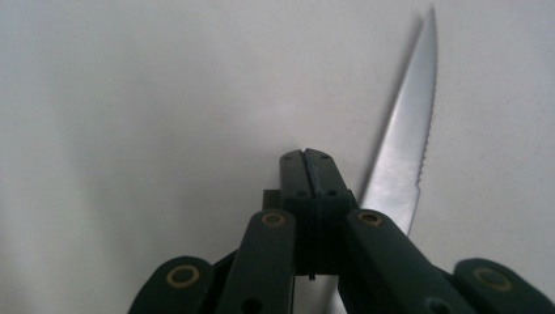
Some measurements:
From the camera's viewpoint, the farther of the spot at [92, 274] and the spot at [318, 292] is the spot at [92, 274].
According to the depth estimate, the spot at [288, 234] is 0.065 metres from the camera.
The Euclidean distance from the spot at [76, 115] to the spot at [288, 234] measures 0.111 metres.
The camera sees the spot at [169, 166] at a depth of 0.118 metres.
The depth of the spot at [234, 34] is 0.120 metres.
